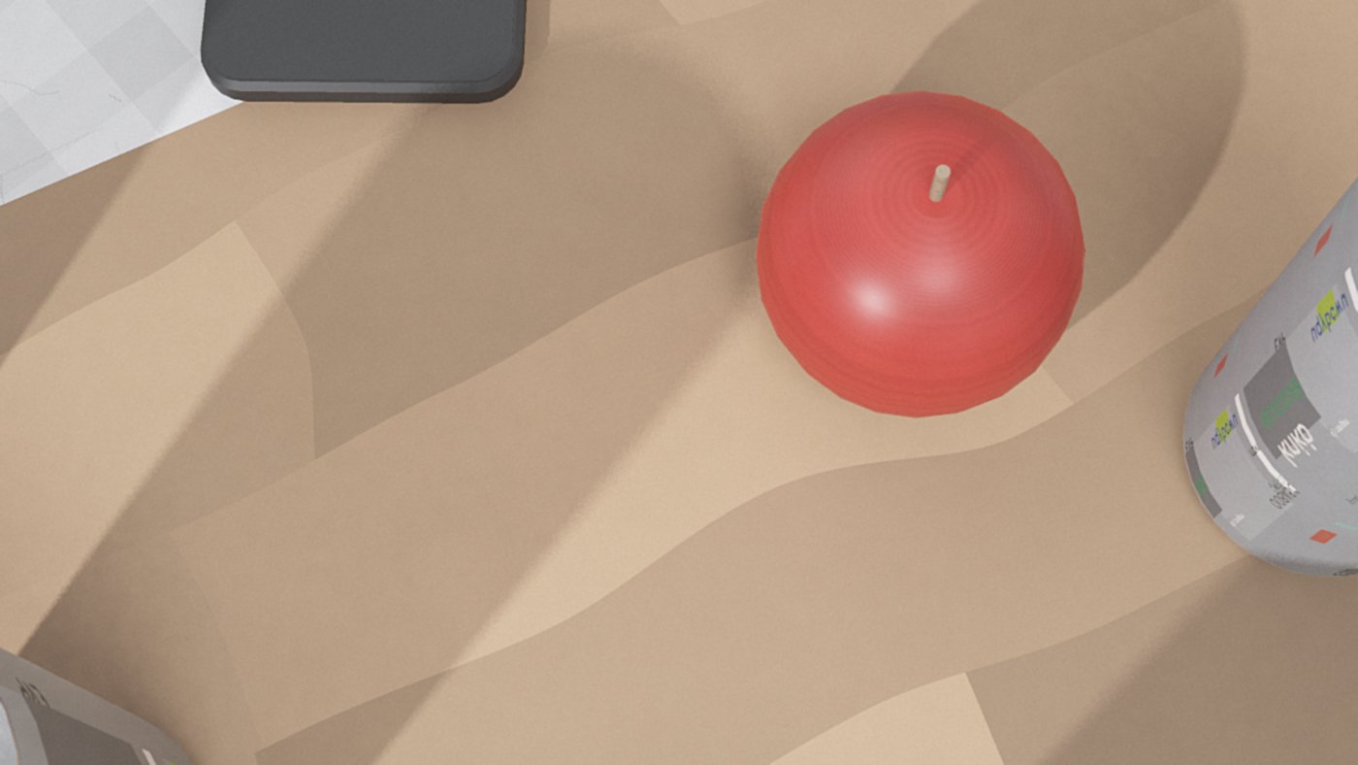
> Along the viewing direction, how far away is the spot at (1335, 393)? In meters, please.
The depth is 0.301 m.
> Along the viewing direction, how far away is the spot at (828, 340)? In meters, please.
The depth is 0.349 m.
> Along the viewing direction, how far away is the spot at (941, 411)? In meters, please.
The depth is 0.359 m.
